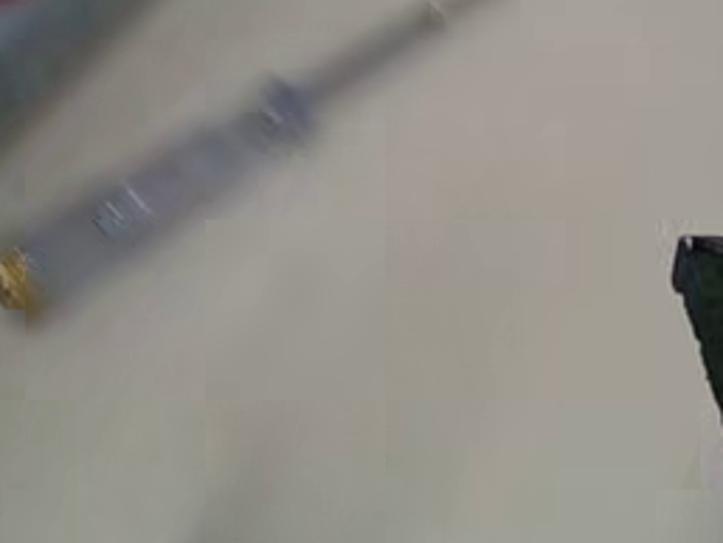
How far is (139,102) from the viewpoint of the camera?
19.7 cm

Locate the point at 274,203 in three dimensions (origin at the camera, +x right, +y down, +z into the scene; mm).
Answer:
(-15, -11, 183)

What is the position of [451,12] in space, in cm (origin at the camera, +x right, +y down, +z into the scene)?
(1.7, -5.0, 21.1)

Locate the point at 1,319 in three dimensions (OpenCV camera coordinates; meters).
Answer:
(-0.058, 0.008, 0.169)

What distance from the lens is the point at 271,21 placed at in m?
0.210

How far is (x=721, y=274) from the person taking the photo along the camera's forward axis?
100 mm

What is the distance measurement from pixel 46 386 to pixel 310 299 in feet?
0.139

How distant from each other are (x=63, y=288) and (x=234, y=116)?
0.046 metres

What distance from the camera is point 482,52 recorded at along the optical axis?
0.668 ft

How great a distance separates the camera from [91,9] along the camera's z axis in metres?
0.212

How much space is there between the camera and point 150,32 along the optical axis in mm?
208

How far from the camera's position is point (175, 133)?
0.193 meters

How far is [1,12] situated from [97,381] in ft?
0.277

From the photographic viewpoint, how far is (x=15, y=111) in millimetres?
196

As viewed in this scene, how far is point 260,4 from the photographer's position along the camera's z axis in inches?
8.38

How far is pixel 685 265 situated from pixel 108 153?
0.372 feet
